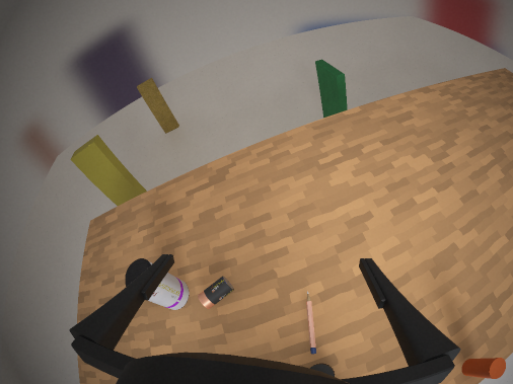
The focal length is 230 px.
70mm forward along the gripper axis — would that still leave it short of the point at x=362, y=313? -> Yes
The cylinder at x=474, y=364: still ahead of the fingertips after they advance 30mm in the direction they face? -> No
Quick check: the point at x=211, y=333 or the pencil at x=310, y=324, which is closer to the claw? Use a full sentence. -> Given the point at x=211, y=333 and the pencil at x=310, y=324, the closer one to the gripper is the pencil at x=310, y=324.
